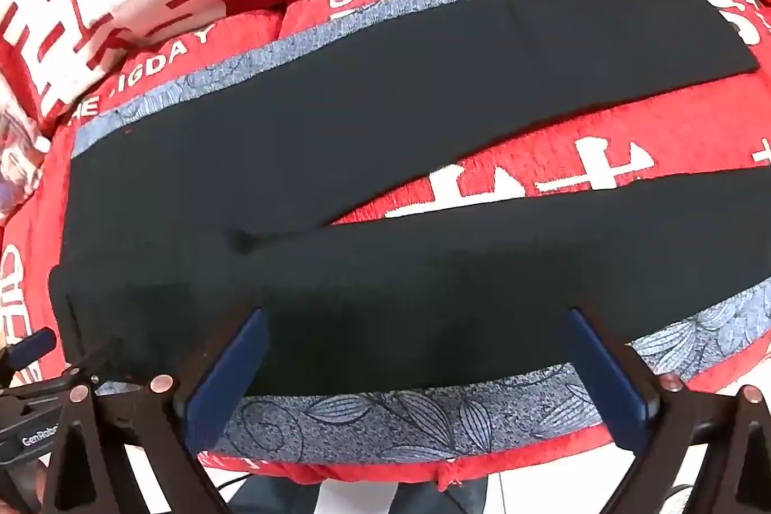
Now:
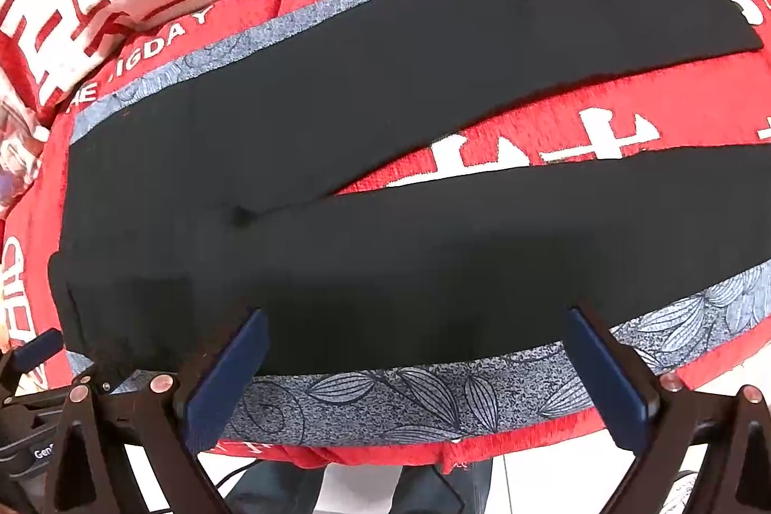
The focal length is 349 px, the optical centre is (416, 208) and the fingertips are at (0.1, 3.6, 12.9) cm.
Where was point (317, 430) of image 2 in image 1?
[315, 449]
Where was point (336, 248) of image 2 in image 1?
[337, 275]
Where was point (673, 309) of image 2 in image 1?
[664, 333]
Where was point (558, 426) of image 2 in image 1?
[551, 446]
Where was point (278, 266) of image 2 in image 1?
[279, 289]
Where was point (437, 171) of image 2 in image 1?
[434, 201]
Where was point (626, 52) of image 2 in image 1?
[623, 80]
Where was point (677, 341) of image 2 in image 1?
[668, 364]
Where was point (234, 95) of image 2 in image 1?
[236, 118]
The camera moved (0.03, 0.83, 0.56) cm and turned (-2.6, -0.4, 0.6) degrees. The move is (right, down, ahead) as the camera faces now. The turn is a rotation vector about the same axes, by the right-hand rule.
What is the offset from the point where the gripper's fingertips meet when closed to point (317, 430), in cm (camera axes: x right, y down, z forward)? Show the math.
Same point in image 1: (315, 449)
Lens distortion: too large to triangulate
Depth by eye ≈ 20.4 cm
Right of the camera ≈ -7.0 cm
Down from the camera ≈ 15.8 cm
Offset = (right, down, depth) − fingertips = (-7.0, 15.8, 20.4) − (0.1, 3.6, 12.9) = (-7.1, 12.2, 7.5) cm
Between the fingers? no
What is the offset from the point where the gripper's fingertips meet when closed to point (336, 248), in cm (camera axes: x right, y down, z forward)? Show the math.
Same point in image 1: (337, 275)
Lens distortion: too large to triangulate
Depth by eye ≈ 20.1 cm
Right of the camera = (x − centre x) × depth ÷ focal length = (336 − 416) × 20.1 ÷ 349 = -4.6 cm
Down from the camera = (y − centre y) × depth ÷ focal length = (248 − 208) × 20.1 ÷ 349 = 2.3 cm
Offset = (right, down, depth) − fingertips = (-4.6, 2.3, 20.1) − (0.1, 3.6, 12.9) = (-4.7, -1.3, 7.2) cm
Between the fingers? no
